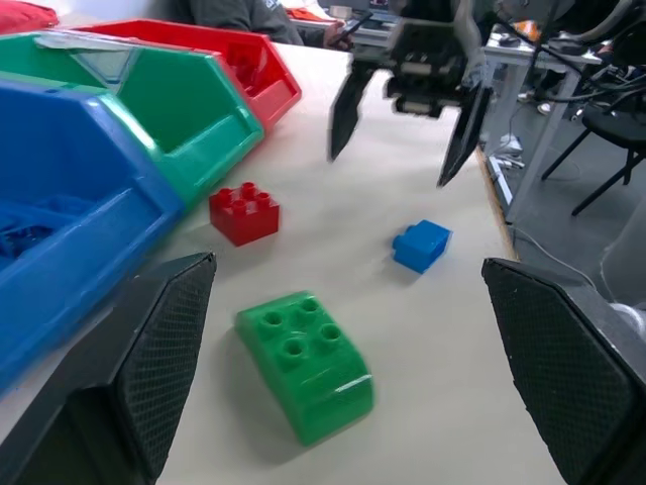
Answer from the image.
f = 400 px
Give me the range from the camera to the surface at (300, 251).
227 millimeters
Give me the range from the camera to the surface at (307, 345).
147 millimeters
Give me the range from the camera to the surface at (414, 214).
267 millimeters
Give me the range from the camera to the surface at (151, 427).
65 millimeters
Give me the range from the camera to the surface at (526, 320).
82 millimeters
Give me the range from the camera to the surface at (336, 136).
294 millimeters
